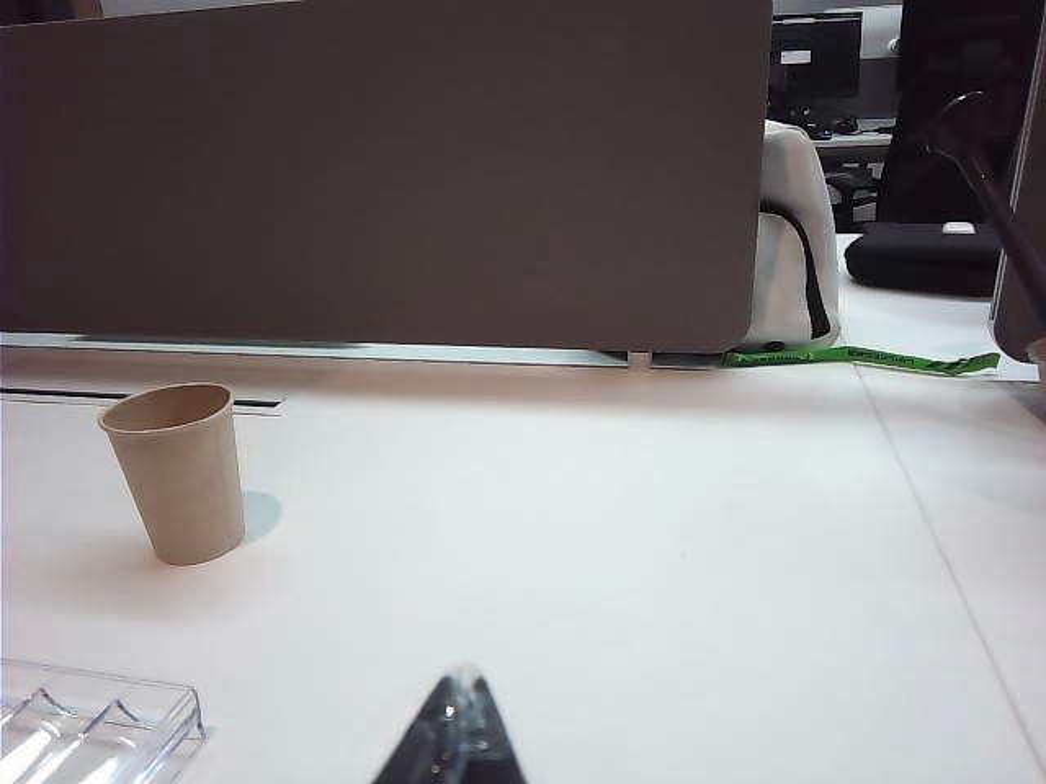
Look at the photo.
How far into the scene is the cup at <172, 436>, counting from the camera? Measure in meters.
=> around 0.407 meters
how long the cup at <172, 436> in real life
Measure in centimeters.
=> around 11.2 centimeters
